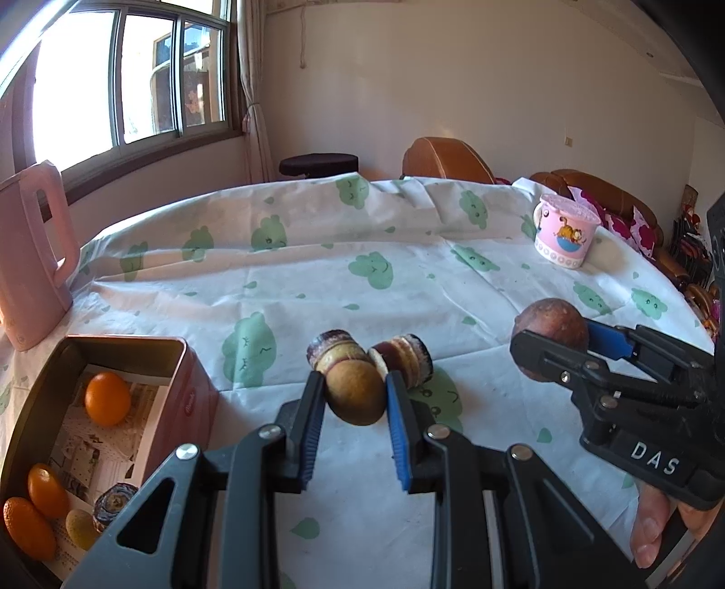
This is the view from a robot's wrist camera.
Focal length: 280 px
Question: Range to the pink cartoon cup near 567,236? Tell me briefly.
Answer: Close to 28.4 centimeters.

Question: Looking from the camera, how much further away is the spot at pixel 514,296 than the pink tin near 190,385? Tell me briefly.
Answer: The gap is 11.6 centimeters.

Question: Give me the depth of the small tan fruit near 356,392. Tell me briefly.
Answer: Depth: 10.5 centimeters.

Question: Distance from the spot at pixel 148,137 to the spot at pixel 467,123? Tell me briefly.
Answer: Straight line: 233.8 centimeters.

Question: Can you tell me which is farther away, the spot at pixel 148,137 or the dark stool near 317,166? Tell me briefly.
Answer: The dark stool near 317,166 is the more distant one.

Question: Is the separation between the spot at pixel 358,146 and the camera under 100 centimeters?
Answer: no

